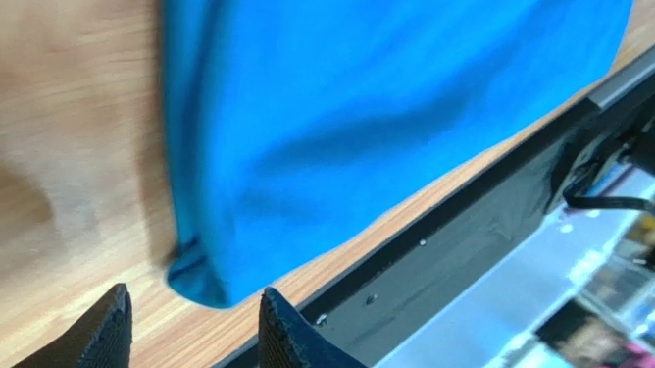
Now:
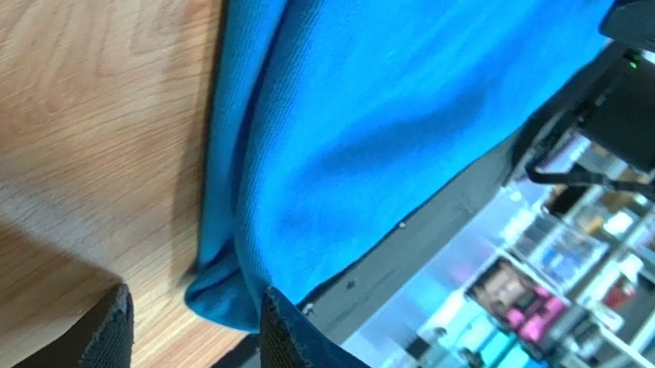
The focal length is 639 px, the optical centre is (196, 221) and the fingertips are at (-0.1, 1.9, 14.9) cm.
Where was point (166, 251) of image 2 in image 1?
[141, 229]
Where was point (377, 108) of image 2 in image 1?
[337, 102]
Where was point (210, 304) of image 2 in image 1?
[188, 283]
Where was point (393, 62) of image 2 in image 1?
[350, 57]
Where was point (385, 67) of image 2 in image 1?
[341, 61]
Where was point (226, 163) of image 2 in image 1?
[177, 146]
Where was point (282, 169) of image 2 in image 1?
[235, 150]
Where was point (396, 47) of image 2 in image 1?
[350, 42]
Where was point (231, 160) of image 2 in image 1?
[181, 143]
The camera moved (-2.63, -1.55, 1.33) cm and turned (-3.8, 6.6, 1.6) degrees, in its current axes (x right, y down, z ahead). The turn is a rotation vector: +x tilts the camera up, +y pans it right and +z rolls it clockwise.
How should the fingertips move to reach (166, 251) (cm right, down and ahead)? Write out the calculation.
Match in image 1: (141, 229)
Lens distortion: small
Corrected for the turn = (141, 229) rotated by (3.8, -6.6, -1.6) degrees = (65, 189)
Shift in x = 65 - 166 = -101 px
Pixels from centre = 65 - 196 = -131 px
Depth = (focal length · move right - pixels from centre · move ahead) / shift = (639 · (-2.63) - (-131) · 1.33) / (-101) = (-1680.57 - (-174.23)) / (-101) = -1506.34 / (-101) = 14.9 cm
Right of the camera = (x - centre x) · depth / focal length = (166 - 196) · 14.9 / 639 = -0.7 cm
Down from the camera = (y - centre y) · depth / focal length = (251 - 221) · 14.9 / 639 = 0.7 cm
Offset = (right, down, depth) - fingertips = (-0.7, 0.7, 14.9) - (-0.1, 1.9, 14.9) = (-0.6, -1.2, 0.0) cm
Between the fingers? maybe
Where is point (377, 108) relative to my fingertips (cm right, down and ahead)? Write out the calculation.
Match in image 1: (337, 102)
Lens distortion: small
Corrected for the turn = (337, 102) rotated by (3.8, -6.6, -1.6) degrees = (259, 57)
Shift in x = 259 - 377 = -118 px
Pixels from centre = 259 - 196 = 63 px
Depth = (focal length · move right - pixels from centre · move ahead) / shift = (639 · (-2.63) - 63 · 1.33) / (-118) = (-1680.57 - 83.79) / (-118) = -1764.36 / (-118) = 15.0 cm
Right of the camera = (x - centre x) · depth / focal length = (377 - 196) · 15.0 / 639 = 4.2 cm
Down from the camera = (y - centre y) · depth / focal length = (108 - 221) · 15.0 / 639 = -2.7 cm
Offset = (right, down, depth) - fingertips = (4.2, -2.7, 15.0) - (-0.1, 1.9, 14.9) = (4.3, -4.6, 0.1) cm
Between the fingers? no
